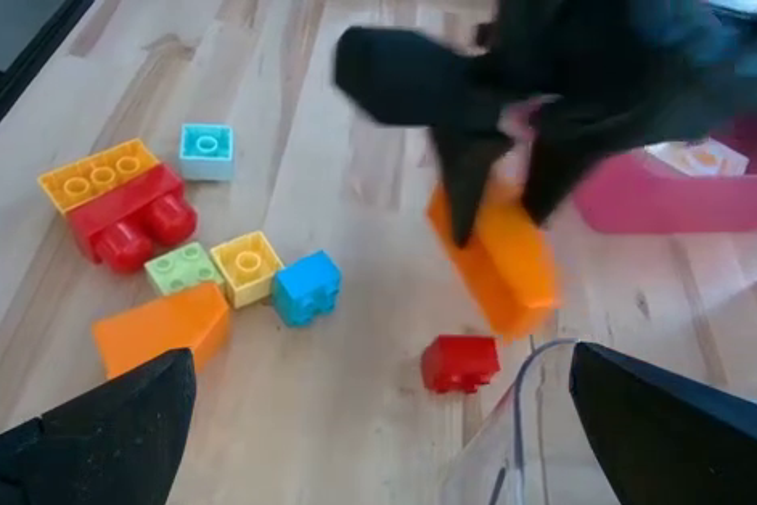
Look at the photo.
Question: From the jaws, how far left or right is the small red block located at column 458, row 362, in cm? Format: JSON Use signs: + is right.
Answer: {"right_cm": 4.7}

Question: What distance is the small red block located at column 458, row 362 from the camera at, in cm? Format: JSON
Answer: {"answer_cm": 27.1}

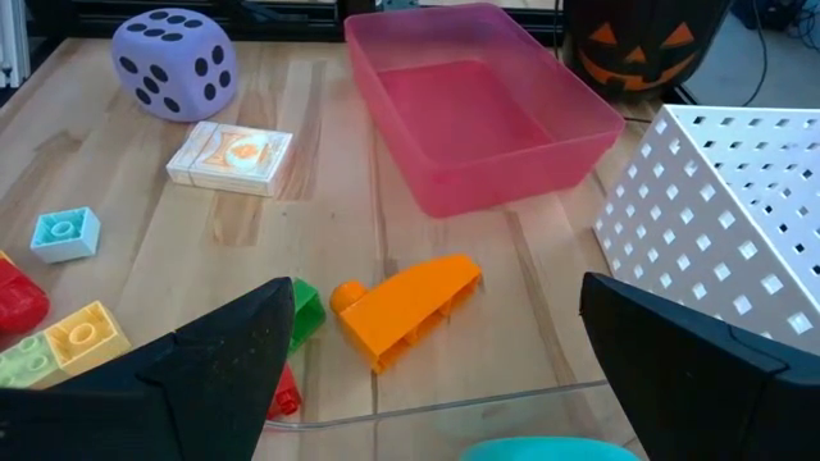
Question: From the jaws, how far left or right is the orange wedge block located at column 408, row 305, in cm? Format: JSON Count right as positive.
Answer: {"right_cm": -1.1}

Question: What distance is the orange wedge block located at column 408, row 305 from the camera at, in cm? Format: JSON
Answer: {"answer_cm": 27.0}

